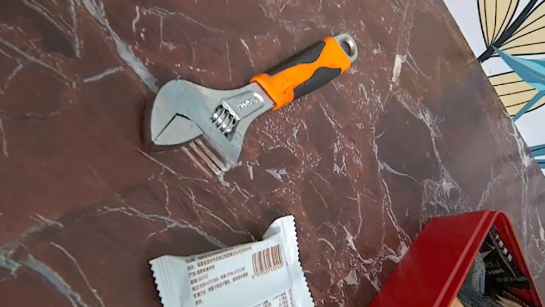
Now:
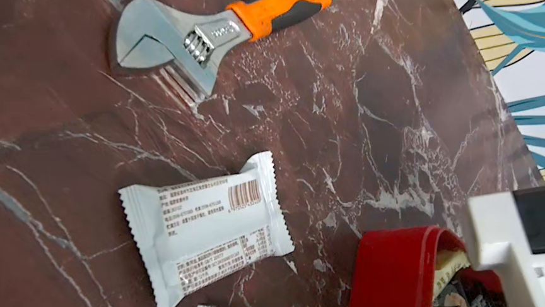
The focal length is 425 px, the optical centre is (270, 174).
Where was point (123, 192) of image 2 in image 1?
[154, 263]
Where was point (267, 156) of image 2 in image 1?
[289, 220]
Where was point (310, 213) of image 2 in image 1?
[331, 272]
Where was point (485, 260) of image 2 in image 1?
moved
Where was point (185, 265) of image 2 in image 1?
out of view
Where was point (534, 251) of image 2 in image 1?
moved
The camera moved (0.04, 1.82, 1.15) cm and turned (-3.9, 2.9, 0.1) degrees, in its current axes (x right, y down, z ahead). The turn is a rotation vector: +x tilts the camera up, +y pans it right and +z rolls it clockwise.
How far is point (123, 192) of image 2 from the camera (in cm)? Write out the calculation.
In image 1: (154, 263)
Lens distortion: small, but non-square pixels can throw off triangulation
Depth ≈ 19.0 cm
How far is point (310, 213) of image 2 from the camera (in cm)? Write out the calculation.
In image 1: (331, 272)
Lens distortion: small, but non-square pixels can throw off triangulation
Depth ≈ 28.4 cm
